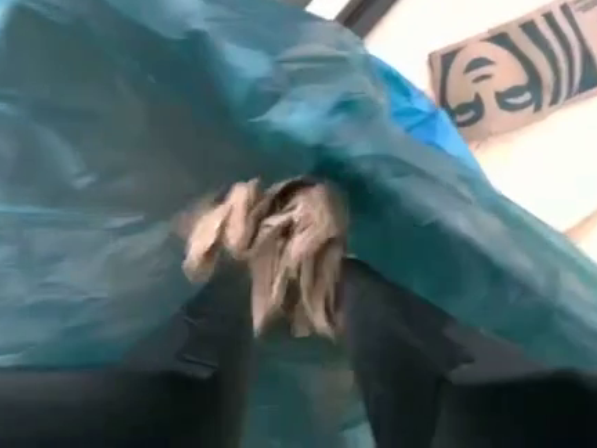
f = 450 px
Suppose a check flags an error unless the blue bag liner sits right of the gripper from the camera's view. Would the check pass?
no

Say someone nudges the blue bag liner straight toward the middle of the picture. Would it slide left or right?
right

